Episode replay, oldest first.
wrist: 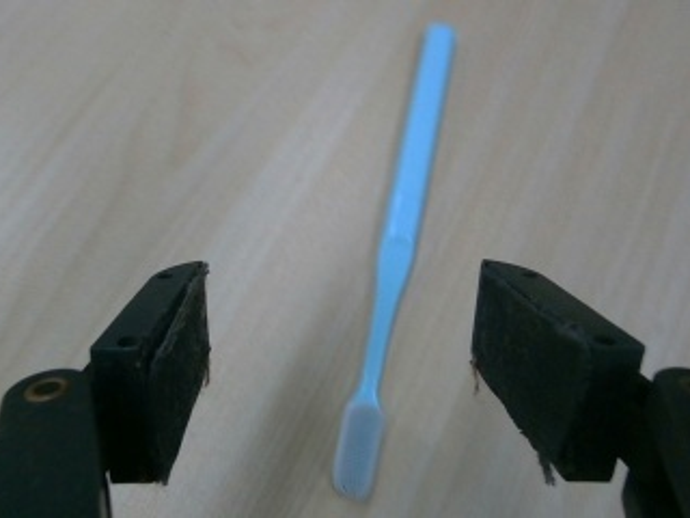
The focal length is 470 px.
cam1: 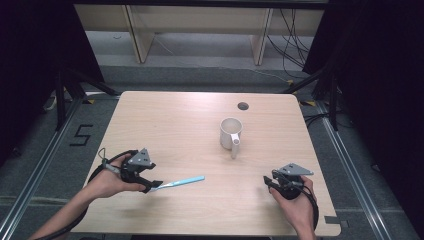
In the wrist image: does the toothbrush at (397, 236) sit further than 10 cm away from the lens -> Yes.
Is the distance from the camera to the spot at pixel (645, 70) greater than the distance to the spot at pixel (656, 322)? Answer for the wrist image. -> Yes.
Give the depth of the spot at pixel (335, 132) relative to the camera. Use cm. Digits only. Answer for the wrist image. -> 19.0
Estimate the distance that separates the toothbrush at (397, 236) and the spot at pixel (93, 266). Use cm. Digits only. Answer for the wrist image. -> 11.4
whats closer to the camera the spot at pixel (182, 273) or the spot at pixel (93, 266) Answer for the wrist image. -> spot at pixel (182, 273)
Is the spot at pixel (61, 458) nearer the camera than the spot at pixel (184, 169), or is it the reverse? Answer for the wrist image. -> spot at pixel (61, 458)
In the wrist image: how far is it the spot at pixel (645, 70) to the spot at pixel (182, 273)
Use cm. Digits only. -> 20.9
